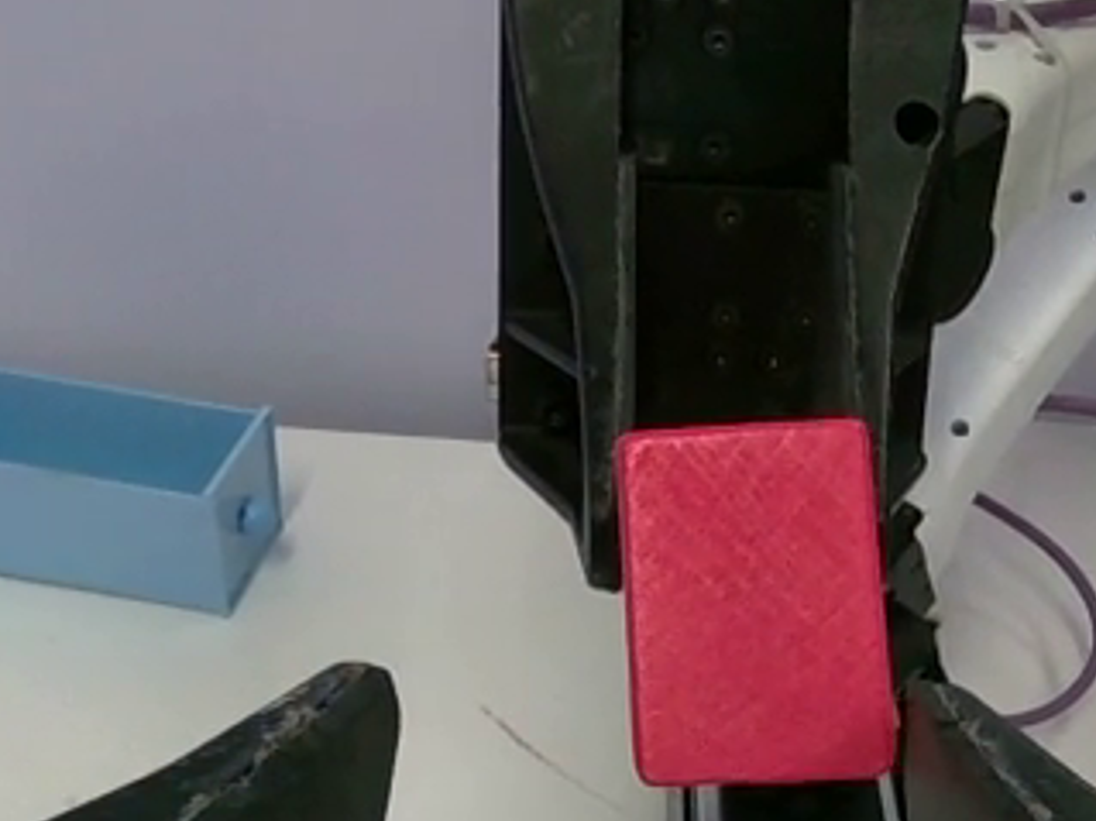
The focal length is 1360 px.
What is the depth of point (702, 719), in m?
0.153
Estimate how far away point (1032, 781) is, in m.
0.110
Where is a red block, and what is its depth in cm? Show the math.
Pixel: (757, 647)
Opposite edges: (747, 428), (767, 781)
Span in pixels = √((767 − 747)² + (781 − 428)²) = 354 px
Physical span ≈ 4.1 cm
Depth = focal length × physical span ÷ span in pixels = 1360 × 4.1 ÷ 354 = 15.8 cm
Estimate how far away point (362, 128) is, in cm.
71.2
